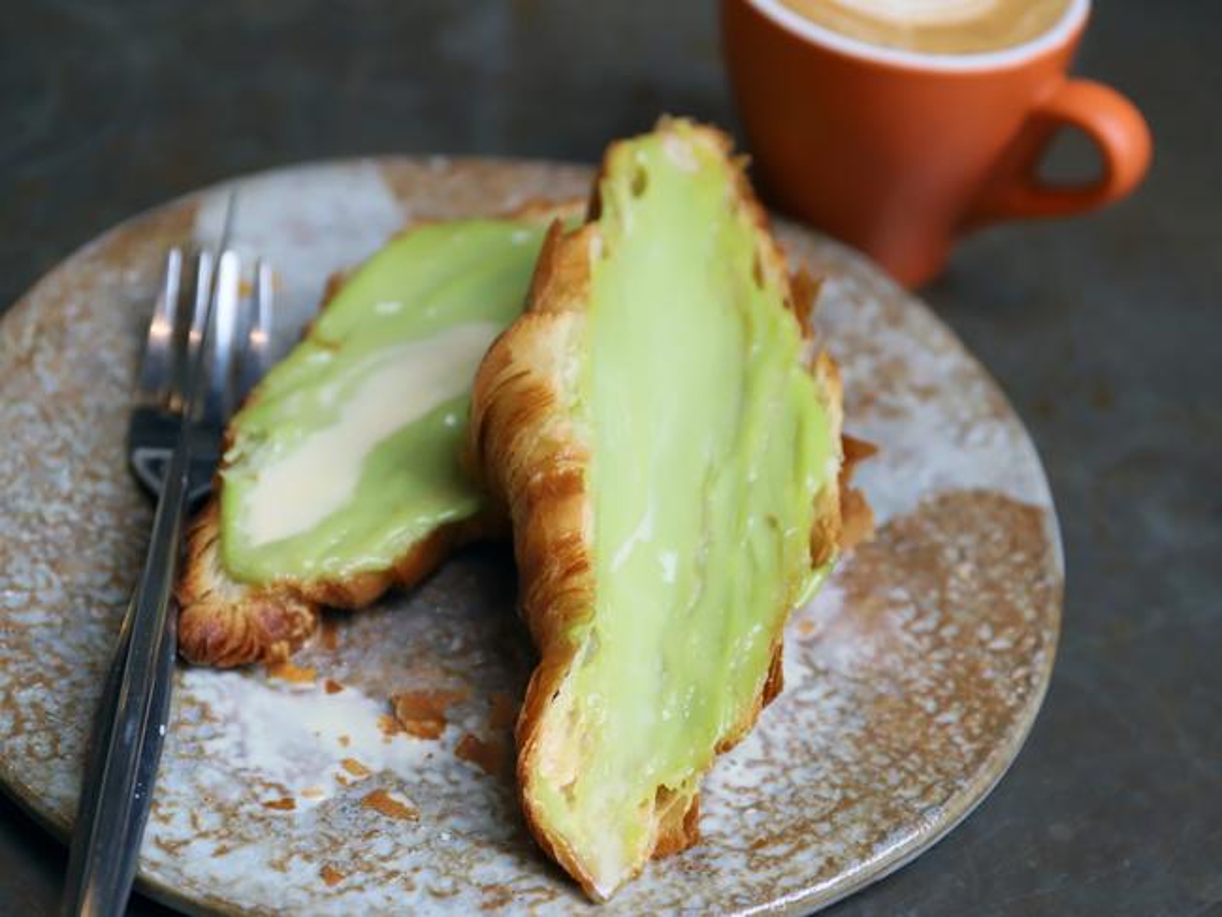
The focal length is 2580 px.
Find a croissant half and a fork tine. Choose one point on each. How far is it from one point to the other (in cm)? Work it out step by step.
Croissant half: pixel (656, 492), depth: about 44.3 cm
Fork tine: pixel (223, 341), depth: about 49.1 cm
Difference in the image plane: about 8.6 cm
Depth difference = 49.1 - 44.3 = 4.8 cm
Straight-line distance = sqrt(difference in the image plane^2 + depth difference^2) = sqrt(8.6^2 + 4.8^2) = 9.8 cm
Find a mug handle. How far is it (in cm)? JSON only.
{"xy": [1036, 140], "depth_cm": 56.4}
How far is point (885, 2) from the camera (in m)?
0.55
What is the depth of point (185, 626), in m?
0.43
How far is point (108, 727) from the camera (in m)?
0.41
